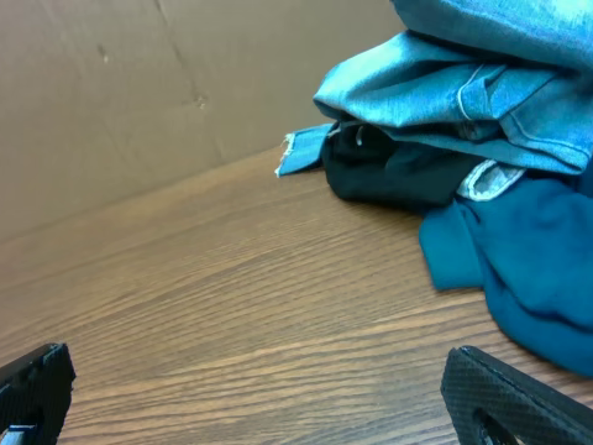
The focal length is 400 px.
Input: Up or down, and how much, to bring the fingers in line with the denim seen at (484, 80) in the wrist camera picture? I need it in centimeters. Just the number. Use signs: + is up.
Output: 4.4
Input: Does the TCP fall short of the teal garment seen at (557, 278) after 30 centimetres along its heading?
Output: No
Input: fingertips—the black garment seen at (397, 167) distance? I need it in centimeters. Just the number.
Output: 29.8
